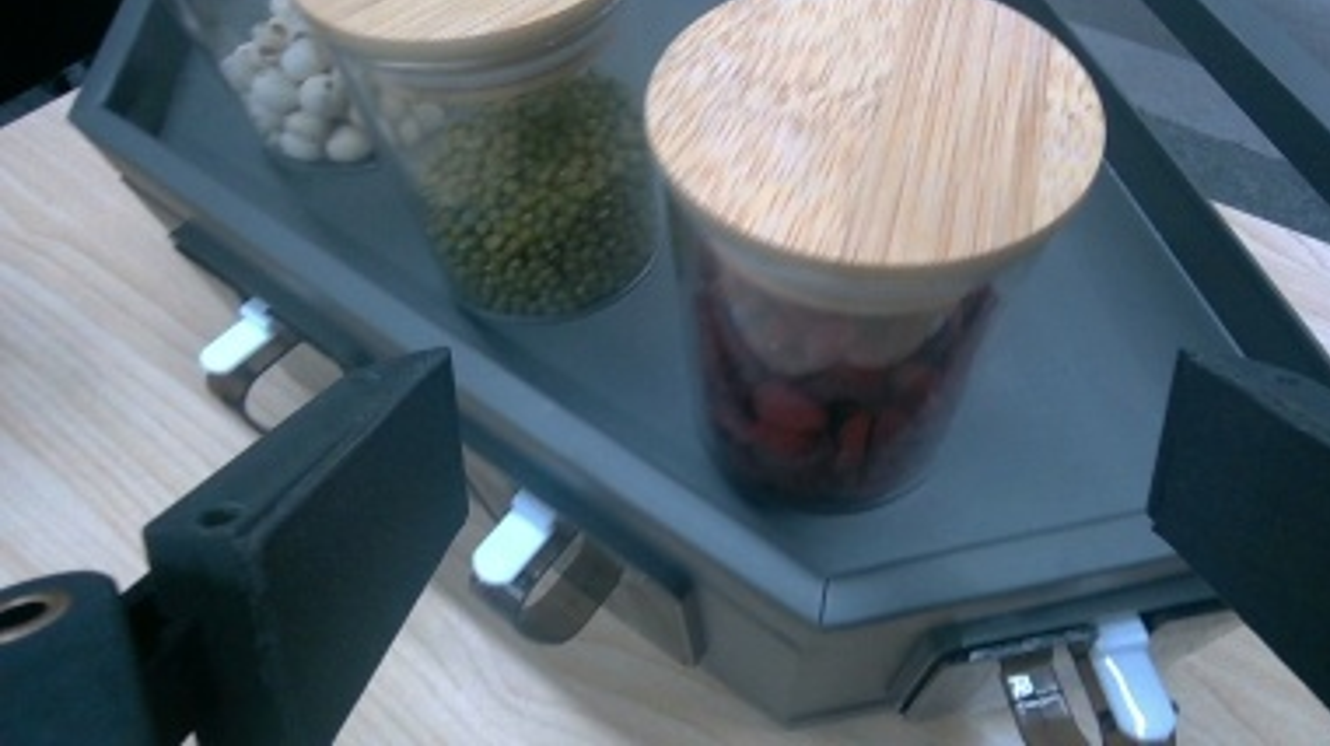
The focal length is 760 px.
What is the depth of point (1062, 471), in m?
0.17
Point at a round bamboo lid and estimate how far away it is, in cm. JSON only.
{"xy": [873, 113], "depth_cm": 11.8}
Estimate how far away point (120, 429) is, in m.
0.31
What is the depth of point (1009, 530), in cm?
16.1
